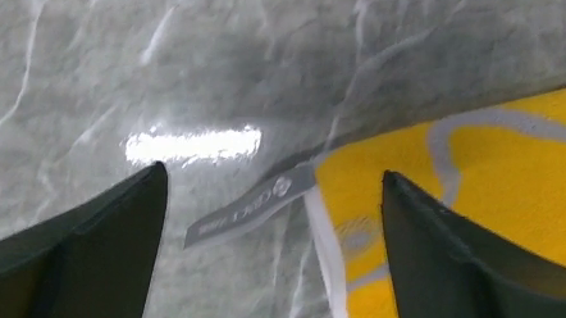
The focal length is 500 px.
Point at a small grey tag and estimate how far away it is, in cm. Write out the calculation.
Pixel: (241, 216)
Opposite edges: (243, 196), (259, 224)
Apparent span = √((259 - 243)² + (224 - 196)²) = 32 px
Actual span ≈ 1.4 cm
Depth = focal length × actual span / apparent span = 500 × 1.4 / 32 = 21.9 cm
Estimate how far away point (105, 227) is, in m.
0.102
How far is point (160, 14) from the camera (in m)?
0.189
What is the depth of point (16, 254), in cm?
8.2
